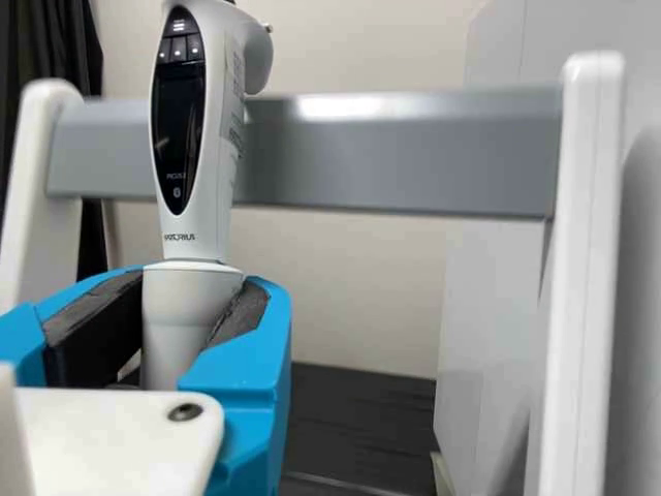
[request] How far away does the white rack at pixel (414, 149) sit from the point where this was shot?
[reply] approximately 185 mm
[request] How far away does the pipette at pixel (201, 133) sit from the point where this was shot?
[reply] approximately 117 mm
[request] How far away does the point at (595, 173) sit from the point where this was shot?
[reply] approximately 160 mm
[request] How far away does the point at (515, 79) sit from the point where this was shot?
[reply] approximately 314 mm
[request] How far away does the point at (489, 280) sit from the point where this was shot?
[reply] approximately 350 mm
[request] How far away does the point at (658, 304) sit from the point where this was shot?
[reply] approximately 174 mm
